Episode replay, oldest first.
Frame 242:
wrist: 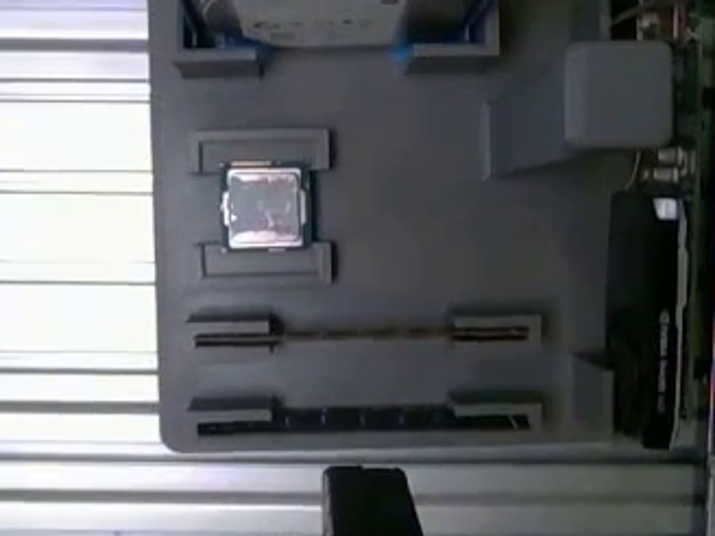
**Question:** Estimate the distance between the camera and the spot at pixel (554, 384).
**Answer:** It's 0.375 m away.

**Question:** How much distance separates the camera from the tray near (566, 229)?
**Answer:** Approximately 0.373 m.

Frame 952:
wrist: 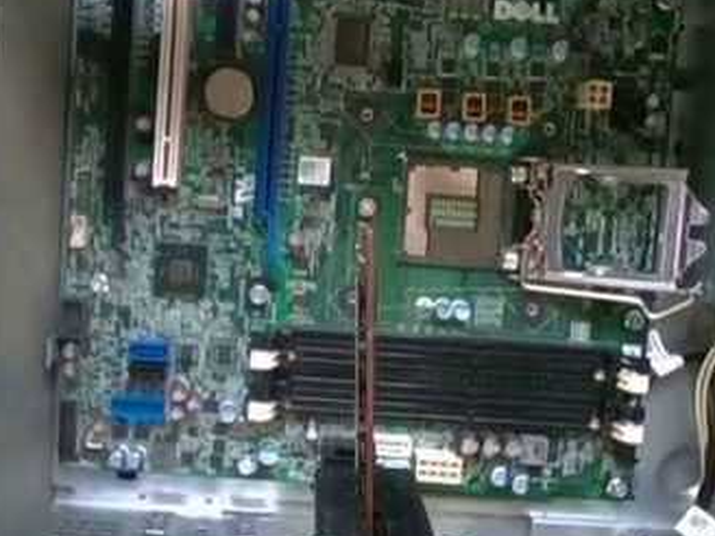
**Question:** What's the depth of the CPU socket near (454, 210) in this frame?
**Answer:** 0.356 m, roughly.

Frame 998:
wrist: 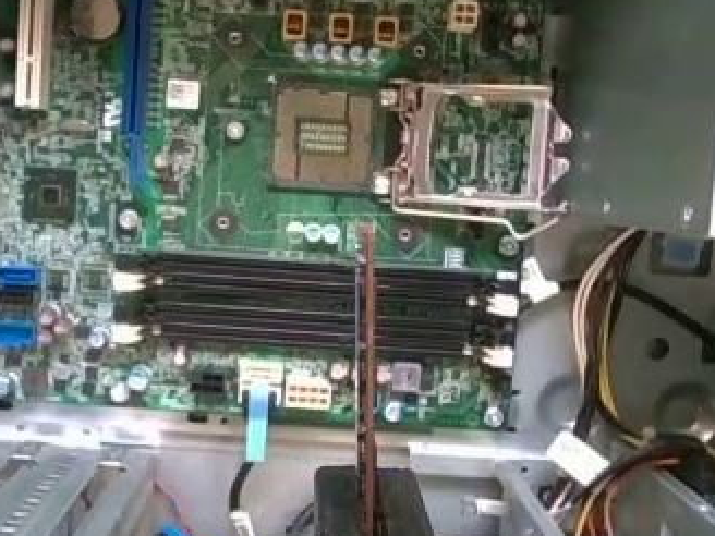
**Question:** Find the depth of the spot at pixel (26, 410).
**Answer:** Looks like 0.362 m.

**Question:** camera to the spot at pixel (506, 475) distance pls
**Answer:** About 0.354 m.

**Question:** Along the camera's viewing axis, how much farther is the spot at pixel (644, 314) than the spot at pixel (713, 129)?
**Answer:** By about 0.157 m.

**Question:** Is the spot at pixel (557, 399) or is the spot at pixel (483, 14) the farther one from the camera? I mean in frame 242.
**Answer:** The spot at pixel (557, 399), I'd say.

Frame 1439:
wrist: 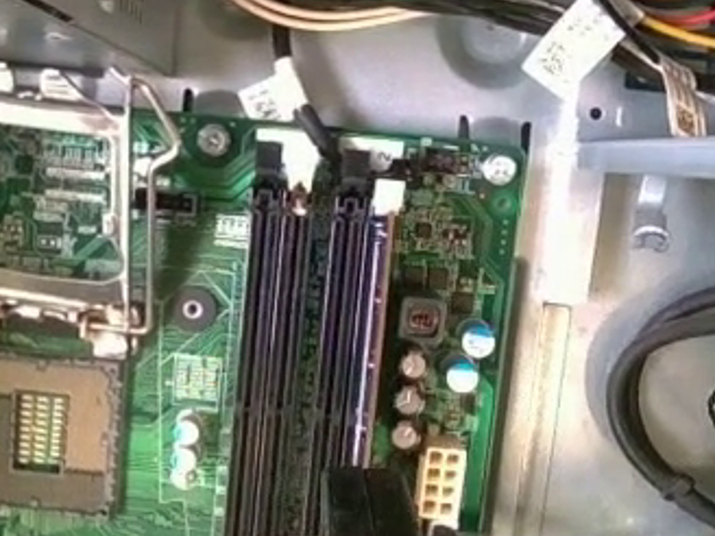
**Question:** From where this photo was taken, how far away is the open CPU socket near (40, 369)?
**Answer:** Looks like 0.217 m.

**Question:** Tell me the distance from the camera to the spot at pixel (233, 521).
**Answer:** Roughly 0.221 m from the viewpoint.

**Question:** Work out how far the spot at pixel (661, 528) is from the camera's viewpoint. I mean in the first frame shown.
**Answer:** Roughly 0.390 m.

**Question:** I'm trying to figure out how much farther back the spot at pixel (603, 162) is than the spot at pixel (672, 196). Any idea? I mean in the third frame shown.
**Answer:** The spot at pixel (603, 162) is farther by 0.057 m.

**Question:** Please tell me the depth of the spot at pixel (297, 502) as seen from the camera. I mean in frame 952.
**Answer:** Somewhere near 0.377 m.

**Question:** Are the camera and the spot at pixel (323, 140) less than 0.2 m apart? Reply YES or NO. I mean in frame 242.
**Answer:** NO

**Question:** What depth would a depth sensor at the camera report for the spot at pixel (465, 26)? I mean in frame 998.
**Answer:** 0.343 m.

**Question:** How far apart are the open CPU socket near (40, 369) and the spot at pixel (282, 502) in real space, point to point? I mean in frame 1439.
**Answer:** Looks like 0.071 m.

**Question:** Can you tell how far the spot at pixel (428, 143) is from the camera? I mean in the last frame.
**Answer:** About 0.217 m.

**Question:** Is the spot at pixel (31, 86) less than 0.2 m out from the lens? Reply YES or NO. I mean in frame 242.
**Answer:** NO

